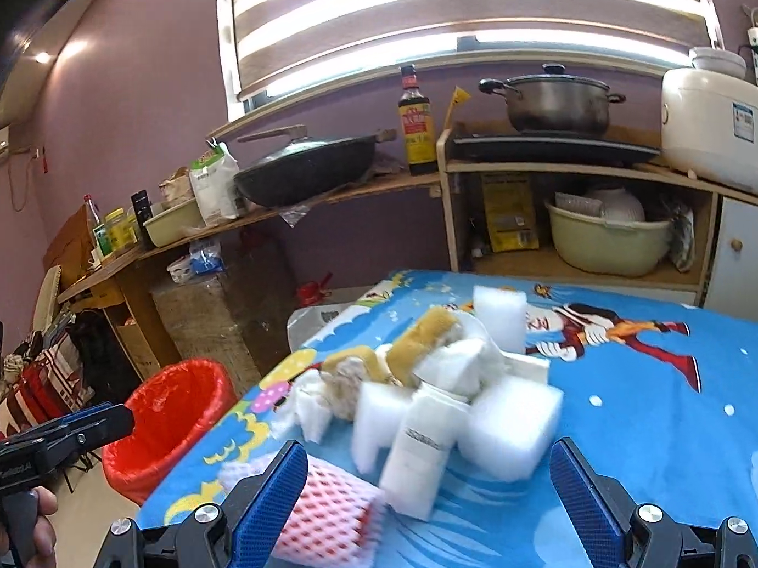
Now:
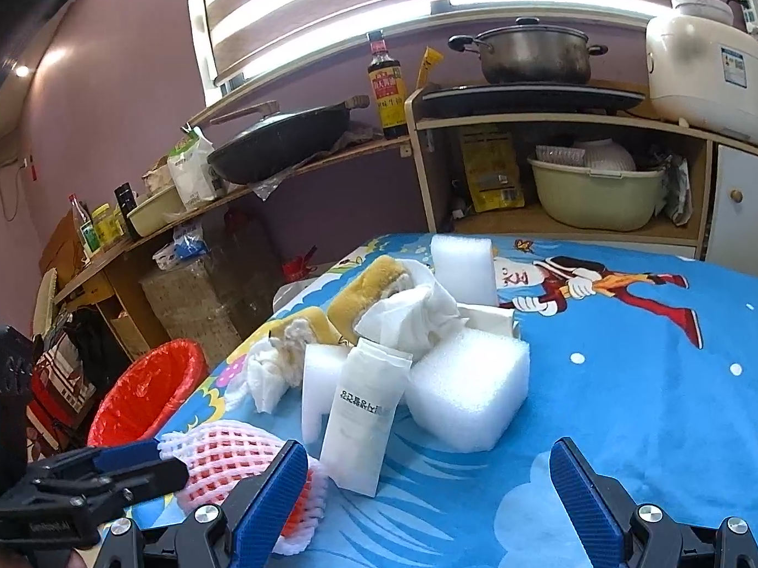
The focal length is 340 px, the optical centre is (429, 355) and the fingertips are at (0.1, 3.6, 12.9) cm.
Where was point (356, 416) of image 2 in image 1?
[421, 452]
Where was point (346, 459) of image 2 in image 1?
[408, 489]
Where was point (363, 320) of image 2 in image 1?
[423, 365]
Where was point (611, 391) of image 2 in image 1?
[625, 429]
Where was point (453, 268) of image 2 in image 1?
[496, 319]
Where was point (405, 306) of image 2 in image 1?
[464, 358]
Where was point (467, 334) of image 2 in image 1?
[510, 381]
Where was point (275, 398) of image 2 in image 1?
[323, 428]
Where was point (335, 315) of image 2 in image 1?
[395, 359]
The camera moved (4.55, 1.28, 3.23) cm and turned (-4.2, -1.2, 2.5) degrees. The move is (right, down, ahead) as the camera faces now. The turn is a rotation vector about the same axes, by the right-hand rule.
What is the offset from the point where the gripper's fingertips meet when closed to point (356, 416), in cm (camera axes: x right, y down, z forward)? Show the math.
Same point in image 1: (421, 452)
Lens distortion: small
Without the rotation = (421, 452) rotated by (4.2, 1.2, -2.5) degrees = (432, 426)
Disparity in x = 432 − 356 = 76 px
Pixels from centre = 432 − 429 = 3 px
Depth = (focal length × move right − pixels from centre × move ahead) / disparity = (340 × 4.55 − 3 × 3.23) / 76 = (1547 − 9.69) / 76 = 1537.31 / 76 = 20.2 cm
Right of the camera ≈ -4.5 cm
Down from the camera ≈ 3.8 cm
From the fingertips = (right, down, depth) − fingertips = (-4.5, 3.8, 20.2) − (0.1, 3.6, 12.9) = (-4.6, 0.2, 7.3) cm
If I closed now, would that point be between the fingertips? no
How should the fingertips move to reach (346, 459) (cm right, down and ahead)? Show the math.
Same point in image 1: (408, 489)
Lens distortion: small
Without the rotation = (408, 489) rotated by (4.2, 1.2, -2.5) degrees = (421, 461)
Disparity in x = 421 − 346 = 75 px
Pixels from centre = 421 − 429 = -8 px
Depth = (focal length × move right − pixels from centre × move ahead) / disparity = (340 × 4.55 − (-8) × 3.23) / 75 = (1547 − (-25.84)) / 75 = 1572.84 / 75 = 21.0 cm
Right of the camera ≈ -5.5 cm
Down from the camera ≈ 6.9 cm
From the fingertips = (right, down, depth) − fingertips = (-5.5, 6.9, 21.0) − (0.1, 3.6, 12.9) = (-5.6, 3.3, 8.1) cm
If I closed now, would that point be between the fingertips? no
